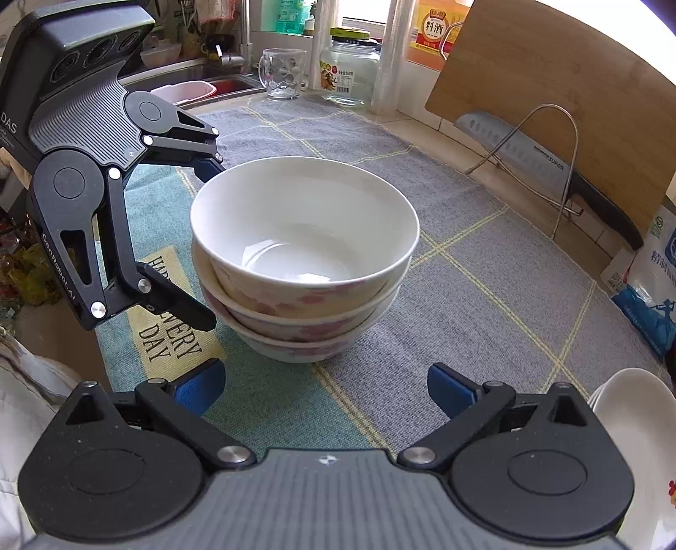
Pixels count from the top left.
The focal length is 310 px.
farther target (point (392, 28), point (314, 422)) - Point (392, 28).
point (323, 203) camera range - 189 millimetres.
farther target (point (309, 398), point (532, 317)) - Point (532, 317).
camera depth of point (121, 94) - 135 millimetres.
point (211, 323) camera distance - 166 millimetres.
